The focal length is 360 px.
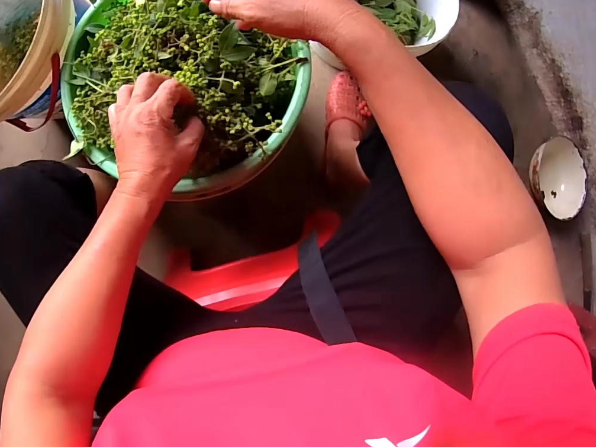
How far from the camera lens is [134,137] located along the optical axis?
0.31 m

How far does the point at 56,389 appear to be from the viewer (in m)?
0.22

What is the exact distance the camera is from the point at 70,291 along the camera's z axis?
25.8 cm

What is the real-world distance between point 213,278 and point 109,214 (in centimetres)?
26.7

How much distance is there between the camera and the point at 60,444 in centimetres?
20.4

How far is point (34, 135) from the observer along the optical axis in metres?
0.70

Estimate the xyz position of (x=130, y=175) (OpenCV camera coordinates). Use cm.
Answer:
(-15.4, -4.8, 31.4)

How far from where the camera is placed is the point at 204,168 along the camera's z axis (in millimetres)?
428

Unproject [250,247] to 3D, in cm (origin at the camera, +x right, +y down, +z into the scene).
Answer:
(-10.9, 5.5, 81.8)

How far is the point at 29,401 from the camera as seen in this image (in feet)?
0.68

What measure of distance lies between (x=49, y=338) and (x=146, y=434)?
0.13 meters

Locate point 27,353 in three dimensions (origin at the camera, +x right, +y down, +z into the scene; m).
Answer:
(-0.223, 0.105, 0.227)

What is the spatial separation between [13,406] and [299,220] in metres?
0.67

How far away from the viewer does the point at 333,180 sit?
695 mm

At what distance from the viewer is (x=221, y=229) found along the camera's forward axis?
2.652 feet
